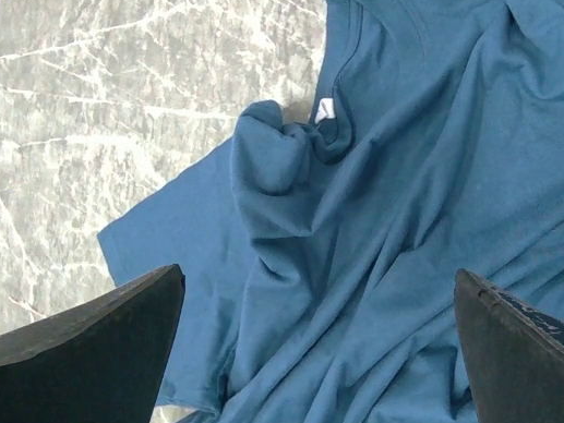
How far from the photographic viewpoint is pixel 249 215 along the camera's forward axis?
0.279 meters

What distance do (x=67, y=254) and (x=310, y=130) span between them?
0.996 feet

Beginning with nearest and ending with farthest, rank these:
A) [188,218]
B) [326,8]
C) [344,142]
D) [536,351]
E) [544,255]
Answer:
[536,351]
[544,255]
[344,142]
[326,8]
[188,218]

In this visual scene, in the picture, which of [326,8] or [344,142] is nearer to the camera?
[344,142]

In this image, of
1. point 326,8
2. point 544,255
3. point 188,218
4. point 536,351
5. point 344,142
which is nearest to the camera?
point 536,351

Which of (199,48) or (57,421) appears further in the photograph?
(199,48)

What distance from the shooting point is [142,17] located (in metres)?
0.459

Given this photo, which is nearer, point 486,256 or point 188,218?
point 486,256

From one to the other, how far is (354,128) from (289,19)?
0.360 feet

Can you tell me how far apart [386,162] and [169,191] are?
20.1cm

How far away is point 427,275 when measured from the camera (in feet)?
0.916

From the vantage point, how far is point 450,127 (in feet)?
0.891

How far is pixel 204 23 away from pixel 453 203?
0.267 metres

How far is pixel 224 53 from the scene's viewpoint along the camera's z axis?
40.4 centimetres

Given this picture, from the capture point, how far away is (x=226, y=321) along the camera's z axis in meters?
0.370

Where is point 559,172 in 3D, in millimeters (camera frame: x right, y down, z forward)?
(161, -23, 257)

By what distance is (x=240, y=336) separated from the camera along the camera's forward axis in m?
0.334

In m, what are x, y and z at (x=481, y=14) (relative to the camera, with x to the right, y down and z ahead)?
(0.121, -0.119, 0.275)

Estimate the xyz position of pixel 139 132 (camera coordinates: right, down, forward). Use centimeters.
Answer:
(-12.9, -7.2, 45.1)

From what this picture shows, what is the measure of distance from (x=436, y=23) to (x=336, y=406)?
0.847 feet

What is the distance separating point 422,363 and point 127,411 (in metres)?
0.210

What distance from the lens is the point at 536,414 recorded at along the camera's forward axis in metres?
0.082

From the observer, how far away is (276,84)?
373mm
